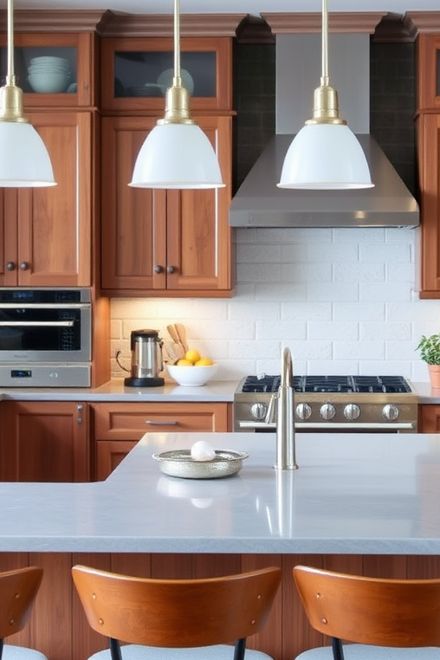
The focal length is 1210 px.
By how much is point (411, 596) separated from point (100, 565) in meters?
0.86

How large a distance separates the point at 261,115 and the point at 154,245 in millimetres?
883

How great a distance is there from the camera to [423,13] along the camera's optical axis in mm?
5795

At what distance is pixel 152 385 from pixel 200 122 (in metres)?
1.29

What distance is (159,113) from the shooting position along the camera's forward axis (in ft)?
19.3

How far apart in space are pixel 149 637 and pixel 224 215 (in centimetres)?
370

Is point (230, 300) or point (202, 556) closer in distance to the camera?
point (202, 556)

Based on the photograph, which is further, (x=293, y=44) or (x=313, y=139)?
(x=293, y=44)

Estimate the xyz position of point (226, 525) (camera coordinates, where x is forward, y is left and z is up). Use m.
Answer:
(2.67, -0.01, -0.43)

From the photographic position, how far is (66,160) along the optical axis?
5742 millimetres

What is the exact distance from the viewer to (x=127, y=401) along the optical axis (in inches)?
221

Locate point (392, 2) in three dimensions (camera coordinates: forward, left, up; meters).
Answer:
(5.60, -0.79, 1.50)

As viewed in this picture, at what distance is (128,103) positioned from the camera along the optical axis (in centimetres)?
588

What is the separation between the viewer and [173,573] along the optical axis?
2885 millimetres

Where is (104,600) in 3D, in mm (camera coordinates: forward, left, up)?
(2398, 231, -541)

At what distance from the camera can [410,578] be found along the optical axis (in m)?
2.92

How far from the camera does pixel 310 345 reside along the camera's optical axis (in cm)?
628

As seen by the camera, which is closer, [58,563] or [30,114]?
[58,563]

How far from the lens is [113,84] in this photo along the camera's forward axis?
5899 mm

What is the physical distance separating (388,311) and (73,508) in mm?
3668

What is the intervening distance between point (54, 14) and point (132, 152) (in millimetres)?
745
